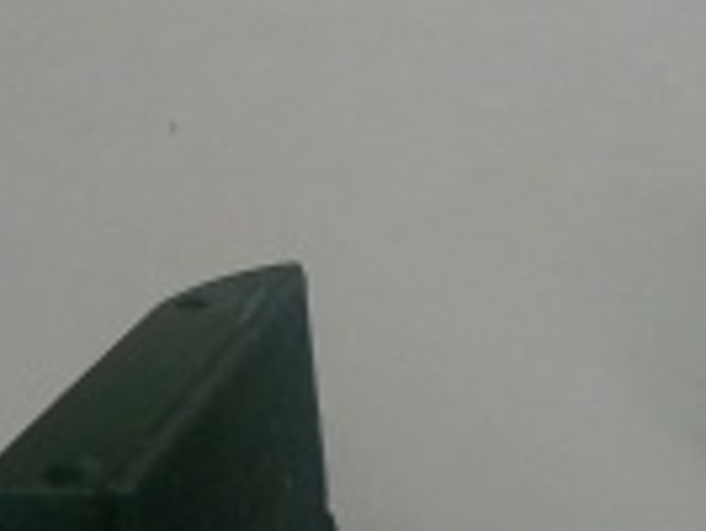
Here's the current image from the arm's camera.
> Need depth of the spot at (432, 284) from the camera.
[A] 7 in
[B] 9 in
[A] 7 in
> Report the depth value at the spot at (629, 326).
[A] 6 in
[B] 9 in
[A] 6 in
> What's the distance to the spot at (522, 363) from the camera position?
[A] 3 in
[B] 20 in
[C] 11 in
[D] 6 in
[D] 6 in
